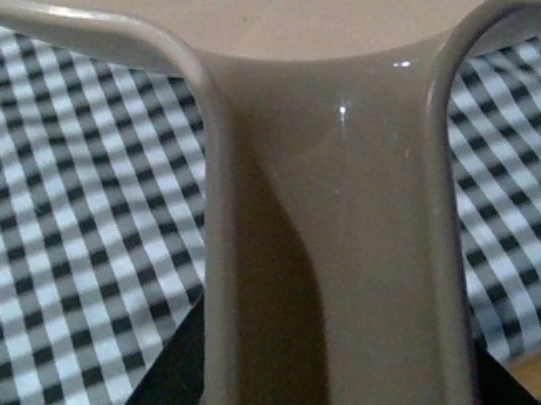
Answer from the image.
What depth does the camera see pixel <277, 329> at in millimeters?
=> About 77 mm
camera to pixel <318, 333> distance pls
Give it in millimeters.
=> About 81 mm
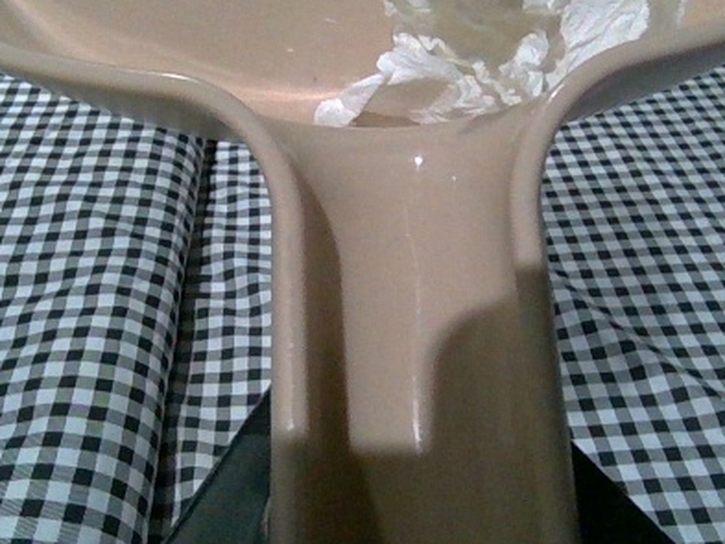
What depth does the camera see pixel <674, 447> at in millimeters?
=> About 481 mm
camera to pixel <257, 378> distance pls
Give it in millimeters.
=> About 528 mm
